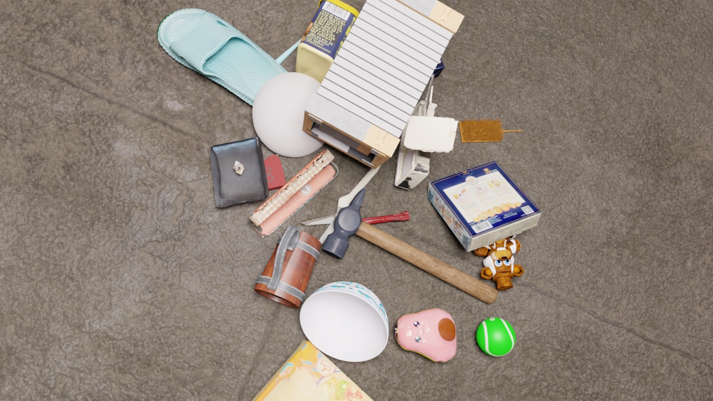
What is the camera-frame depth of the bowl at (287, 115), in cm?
89.2
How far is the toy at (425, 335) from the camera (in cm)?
86.4
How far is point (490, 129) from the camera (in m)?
0.992
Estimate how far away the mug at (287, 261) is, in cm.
82.1
